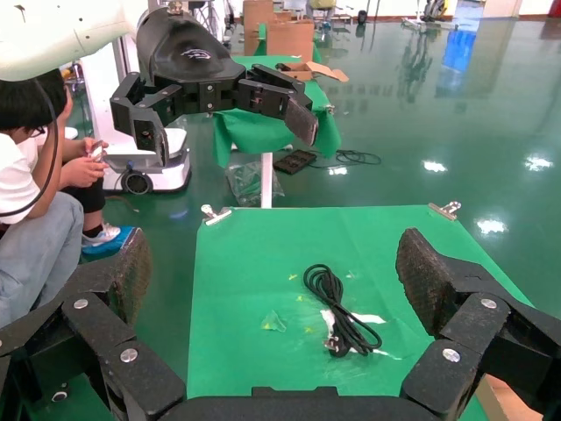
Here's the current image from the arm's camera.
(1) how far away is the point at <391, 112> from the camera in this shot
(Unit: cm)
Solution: 327.1 centimetres.
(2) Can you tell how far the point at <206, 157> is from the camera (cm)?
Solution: 279.5 centimetres.
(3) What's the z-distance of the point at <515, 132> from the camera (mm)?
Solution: 2972 millimetres.
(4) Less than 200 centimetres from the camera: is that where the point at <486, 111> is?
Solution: No.
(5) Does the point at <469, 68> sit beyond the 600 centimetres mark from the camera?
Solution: No.
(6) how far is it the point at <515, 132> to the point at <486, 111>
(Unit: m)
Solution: 0.418 metres.
